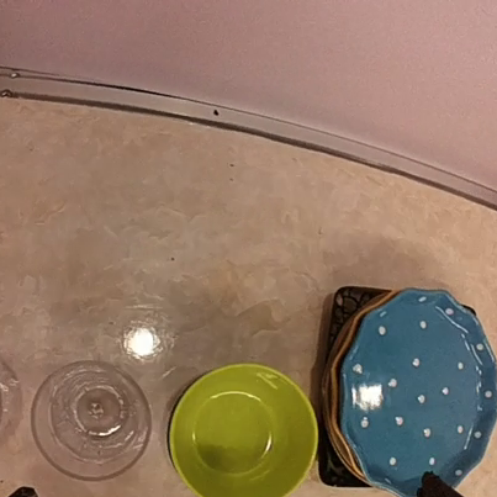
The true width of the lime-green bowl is 11 cm.
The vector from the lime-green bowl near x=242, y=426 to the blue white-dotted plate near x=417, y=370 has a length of 17 cm.
